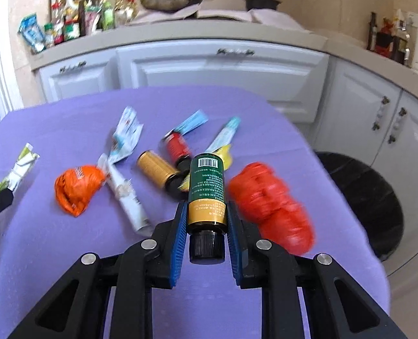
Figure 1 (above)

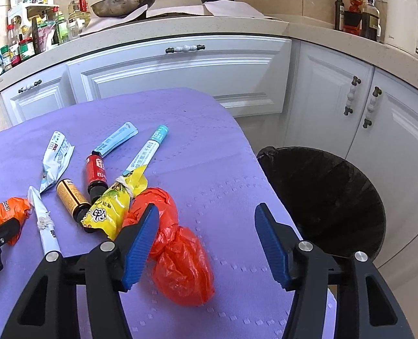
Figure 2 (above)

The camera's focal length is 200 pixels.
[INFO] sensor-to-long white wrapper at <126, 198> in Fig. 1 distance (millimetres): 180
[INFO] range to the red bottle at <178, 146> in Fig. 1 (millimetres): 234
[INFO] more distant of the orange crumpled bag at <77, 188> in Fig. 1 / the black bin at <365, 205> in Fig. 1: black bin
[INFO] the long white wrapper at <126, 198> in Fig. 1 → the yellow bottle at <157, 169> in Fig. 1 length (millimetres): 44
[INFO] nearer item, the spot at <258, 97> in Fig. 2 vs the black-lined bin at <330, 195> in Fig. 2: black-lined bin at <330, 195> in Fig. 2
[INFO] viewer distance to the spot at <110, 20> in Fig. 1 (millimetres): 626
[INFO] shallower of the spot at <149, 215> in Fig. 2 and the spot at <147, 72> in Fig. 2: spot at <149, 215> in Fig. 2
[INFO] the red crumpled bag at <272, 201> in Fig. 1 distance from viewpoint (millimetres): 147
